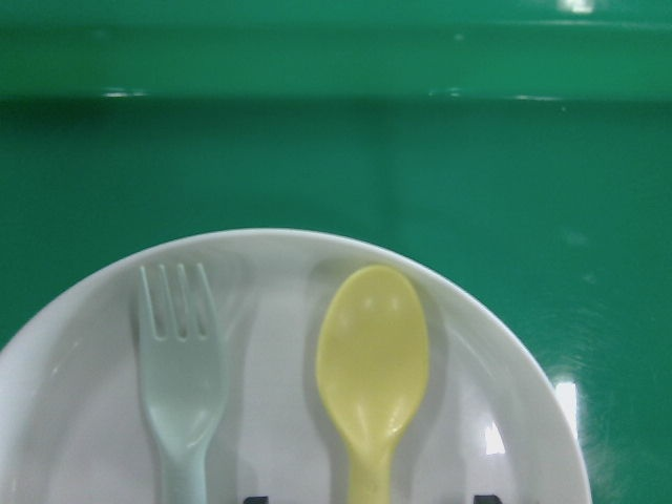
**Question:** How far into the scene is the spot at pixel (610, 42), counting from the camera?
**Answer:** 13.4 cm

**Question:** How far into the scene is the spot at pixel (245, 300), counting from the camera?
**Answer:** 14.8 cm

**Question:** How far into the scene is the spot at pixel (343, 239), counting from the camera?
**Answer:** 13.9 cm

